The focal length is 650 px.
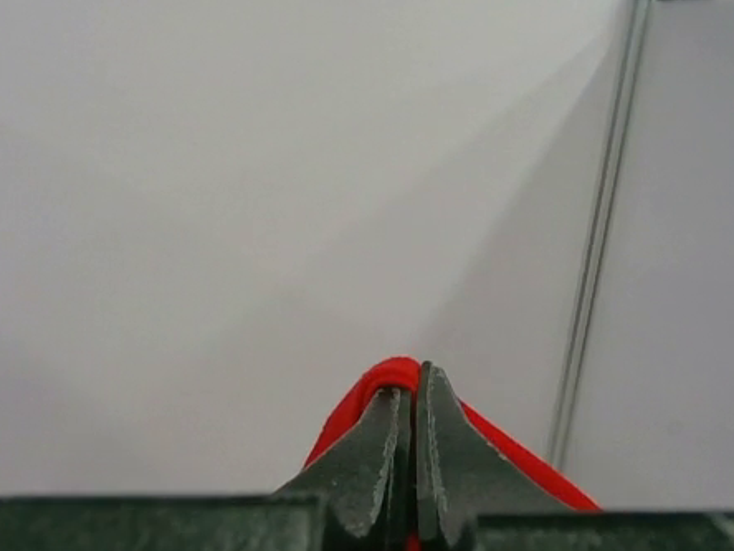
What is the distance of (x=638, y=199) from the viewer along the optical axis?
40.18 inches

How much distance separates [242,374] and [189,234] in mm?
195

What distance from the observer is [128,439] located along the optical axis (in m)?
0.774

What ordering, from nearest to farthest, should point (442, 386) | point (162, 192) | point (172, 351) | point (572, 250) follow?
point (442, 386), point (162, 192), point (172, 351), point (572, 250)

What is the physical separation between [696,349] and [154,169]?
0.798m

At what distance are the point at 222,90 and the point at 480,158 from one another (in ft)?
1.233

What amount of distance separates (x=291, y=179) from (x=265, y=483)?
418 mm

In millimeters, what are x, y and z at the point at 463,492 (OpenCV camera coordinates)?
(12, 26, 77)

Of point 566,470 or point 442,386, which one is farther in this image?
point 566,470

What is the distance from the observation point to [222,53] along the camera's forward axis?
697 mm

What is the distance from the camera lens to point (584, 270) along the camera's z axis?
1104 millimetres

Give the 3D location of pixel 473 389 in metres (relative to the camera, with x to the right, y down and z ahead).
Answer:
(0.176, 0.188, 1.049)

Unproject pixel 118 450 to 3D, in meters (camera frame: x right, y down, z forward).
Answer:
(-0.290, 0.206, 0.773)

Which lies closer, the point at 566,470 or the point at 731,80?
the point at 731,80

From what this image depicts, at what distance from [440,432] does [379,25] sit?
746mm

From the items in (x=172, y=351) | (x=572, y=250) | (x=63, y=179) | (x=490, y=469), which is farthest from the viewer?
(x=572, y=250)

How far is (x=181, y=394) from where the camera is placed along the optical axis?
79.2 cm

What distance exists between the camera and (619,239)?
3.469 feet

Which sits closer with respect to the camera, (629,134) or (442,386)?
(442,386)

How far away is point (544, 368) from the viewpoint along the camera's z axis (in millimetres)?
1123

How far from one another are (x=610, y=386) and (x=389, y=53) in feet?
2.217

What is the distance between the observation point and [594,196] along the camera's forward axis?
3.475 ft

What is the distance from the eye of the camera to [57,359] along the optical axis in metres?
0.708
